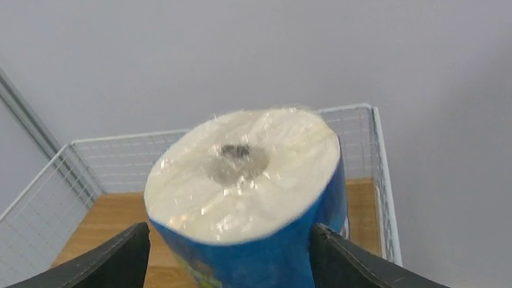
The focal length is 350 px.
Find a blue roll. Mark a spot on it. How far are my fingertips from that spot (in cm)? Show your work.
Where the fingertips would meet: pixel (227, 229), depth: about 14.9 cm
Blue roll: pixel (237, 193), depth: about 17.2 cm
Ahead = object depth - fingertip depth = 17.2 - 14.9 = 2.3 cm
Right of the fingertips: about 0.5 cm
Down from the fingertips: about -1.5 cm
Distance = sqrt(ahead^2 + right^2 + down^2) = sqrt(2.3^2 + 0.5^2 + (-1.5)^2) = 2.8 cm
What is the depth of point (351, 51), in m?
0.40
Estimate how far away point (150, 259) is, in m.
0.30
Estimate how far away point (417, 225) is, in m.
0.54
